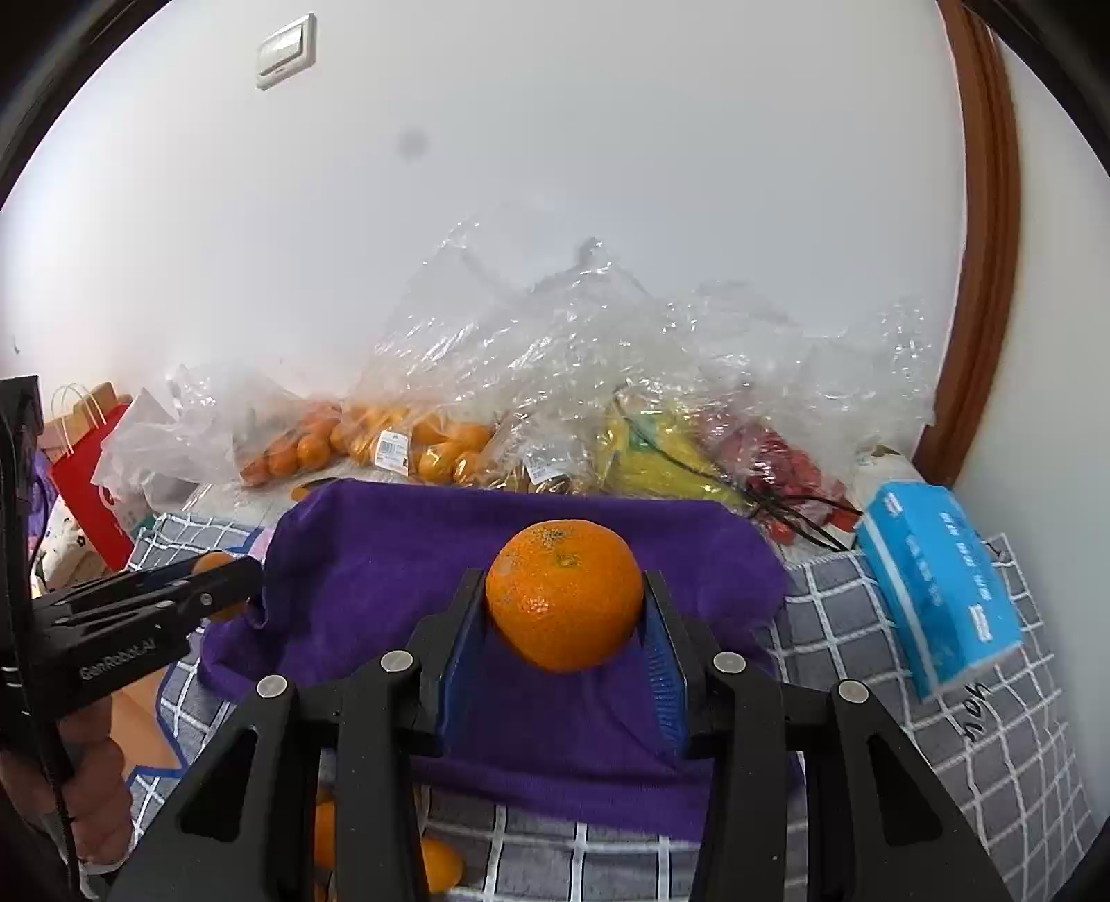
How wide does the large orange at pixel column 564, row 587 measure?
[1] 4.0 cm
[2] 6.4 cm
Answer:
1
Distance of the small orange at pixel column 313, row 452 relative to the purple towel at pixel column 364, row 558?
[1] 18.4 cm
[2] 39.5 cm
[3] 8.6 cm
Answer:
1
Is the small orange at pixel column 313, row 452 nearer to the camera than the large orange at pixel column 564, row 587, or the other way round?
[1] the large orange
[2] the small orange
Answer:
1
